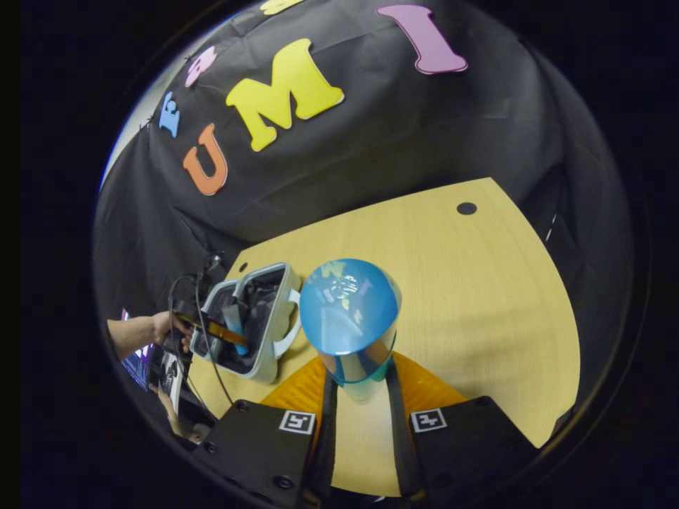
Prompt: whether the pale wooden table seen at [486, 297] is farther from the viewer than the black cloth wall seen at [402, 133]
Write 1 for yes and 0 for no.
Response: 0

Prompt: I'd like the distance from the camera to the spot at [498, 219].
Response: 44.2 cm.

Prompt: does the spot at [272, 173] sit further than 50 cm away from the lens
Write 1 for yes and 0 for no.
Response: 1

Prompt: Which has the lower depth value, the spot at [495, 257] or the spot at [484, 153]?
Response: The spot at [495, 257].

Prompt: the depth at the spot at [369, 281]?
Response: 8.0 cm.

Prompt: How far is the spot at [293, 148] beyond the spot at [506, 336] as seen from the camera?
Response: 34.9 cm.

